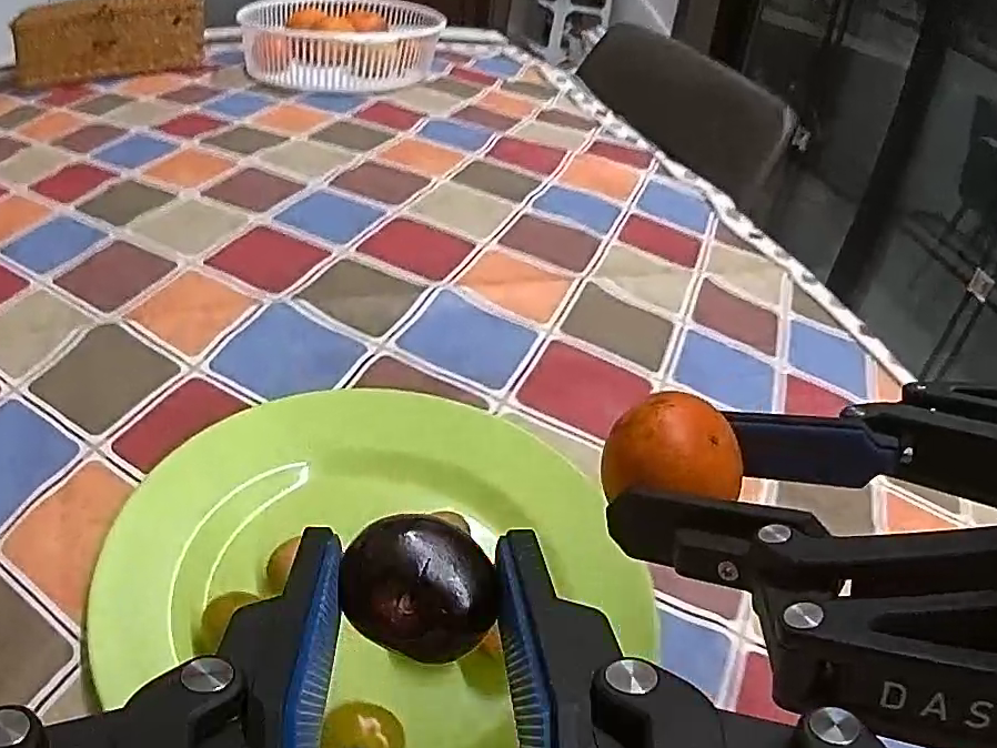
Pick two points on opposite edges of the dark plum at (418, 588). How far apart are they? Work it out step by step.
True span ~ 2.3 cm
Opposite edges: (385, 647), (454, 526)
Apparent span = sqrt((454 - 385)**2 + (647 - 526)**2) = 139 px
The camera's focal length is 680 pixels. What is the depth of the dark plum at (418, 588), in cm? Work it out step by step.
Distance = focal length * true span / apparent span = 680 * 2.3 / 139 = 11.3 cm
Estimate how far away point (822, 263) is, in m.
1.480
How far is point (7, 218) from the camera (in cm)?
47.2
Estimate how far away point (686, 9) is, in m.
1.599
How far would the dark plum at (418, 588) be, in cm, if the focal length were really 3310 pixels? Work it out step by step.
Distance = focal length * true span / apparent span = 3310 * 2.3 / 139 = 54.8 cm
